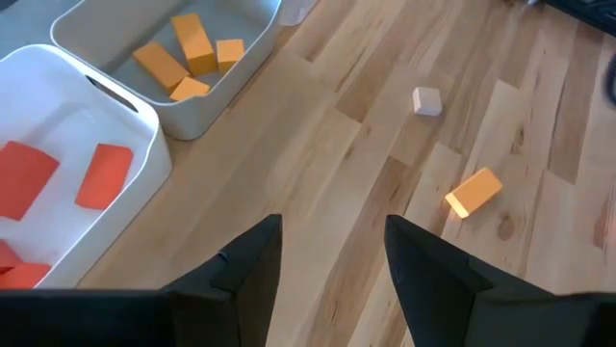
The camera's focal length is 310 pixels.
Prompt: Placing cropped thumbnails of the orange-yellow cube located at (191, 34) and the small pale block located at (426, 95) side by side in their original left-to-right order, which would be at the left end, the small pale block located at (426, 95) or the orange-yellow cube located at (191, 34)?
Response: the orange-yellow cube

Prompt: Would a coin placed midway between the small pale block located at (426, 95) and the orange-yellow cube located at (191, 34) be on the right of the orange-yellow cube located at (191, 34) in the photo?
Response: yes

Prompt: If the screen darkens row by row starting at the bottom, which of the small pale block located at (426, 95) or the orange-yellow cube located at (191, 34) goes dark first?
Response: the small pale block

